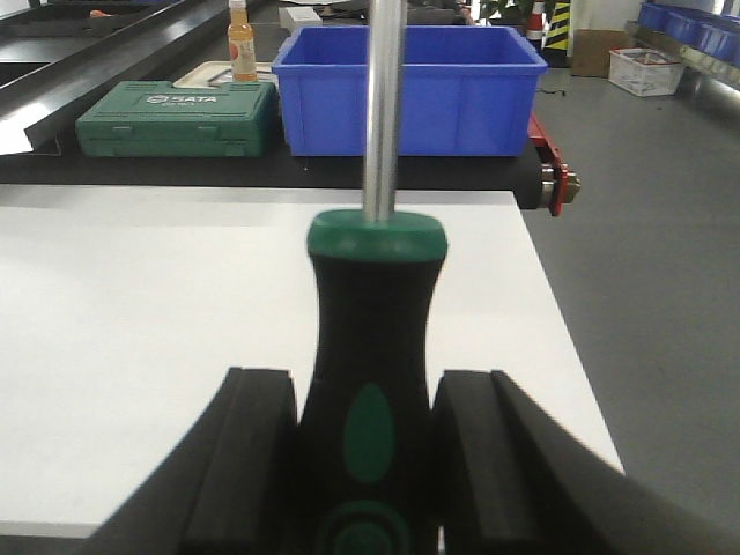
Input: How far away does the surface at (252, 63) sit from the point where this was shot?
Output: 147.5 cm from the camera.
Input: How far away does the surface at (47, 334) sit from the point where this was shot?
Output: 71.6 cm from the camera.
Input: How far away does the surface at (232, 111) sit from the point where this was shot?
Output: 109.5 cm from the camera.
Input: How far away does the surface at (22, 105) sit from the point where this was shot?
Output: 130.3 cm from the camera.
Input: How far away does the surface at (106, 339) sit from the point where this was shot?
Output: 70.7 cm from the camera.
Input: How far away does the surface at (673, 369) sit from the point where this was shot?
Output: 169.3 cm from the camera.
